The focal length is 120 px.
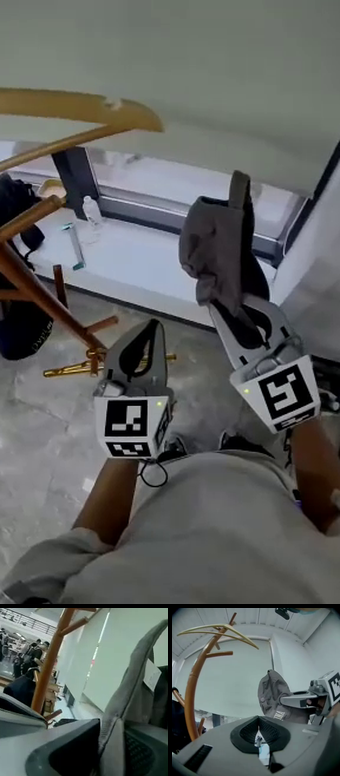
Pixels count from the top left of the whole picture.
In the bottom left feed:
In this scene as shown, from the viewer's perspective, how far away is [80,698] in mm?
1840

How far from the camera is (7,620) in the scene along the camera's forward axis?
3.262 m

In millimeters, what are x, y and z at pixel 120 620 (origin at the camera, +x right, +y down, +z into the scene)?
(397, -786, 1122)

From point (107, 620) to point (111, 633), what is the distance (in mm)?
359

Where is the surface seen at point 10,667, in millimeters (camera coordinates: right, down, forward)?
(-2508, -724, 3761)

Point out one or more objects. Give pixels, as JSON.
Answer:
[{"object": "cloth", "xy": [152, 689]}]

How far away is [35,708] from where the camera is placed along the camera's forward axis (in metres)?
0.340

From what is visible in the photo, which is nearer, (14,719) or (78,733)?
(78,733)

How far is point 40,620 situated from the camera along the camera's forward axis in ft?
10.384

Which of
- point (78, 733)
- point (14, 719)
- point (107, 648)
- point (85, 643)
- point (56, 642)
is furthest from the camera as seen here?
point (85, 643)

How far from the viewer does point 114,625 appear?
1243mm

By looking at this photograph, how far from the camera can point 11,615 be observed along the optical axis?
126.52 inches

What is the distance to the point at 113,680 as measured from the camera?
106.7 centimetres

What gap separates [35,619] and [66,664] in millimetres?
1703

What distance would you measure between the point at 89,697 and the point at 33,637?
294.2cm

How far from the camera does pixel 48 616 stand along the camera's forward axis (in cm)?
303.5

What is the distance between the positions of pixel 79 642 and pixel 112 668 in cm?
197.9

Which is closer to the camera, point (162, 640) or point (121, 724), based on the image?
point (121, 724)
